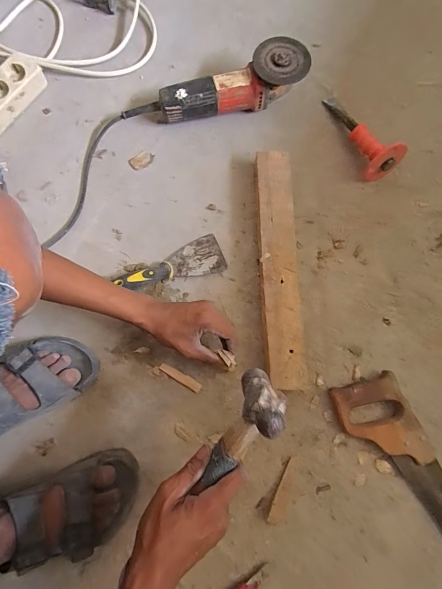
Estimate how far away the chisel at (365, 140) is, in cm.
59.4
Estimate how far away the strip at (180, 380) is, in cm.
50.4
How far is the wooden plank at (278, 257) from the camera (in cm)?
53.1
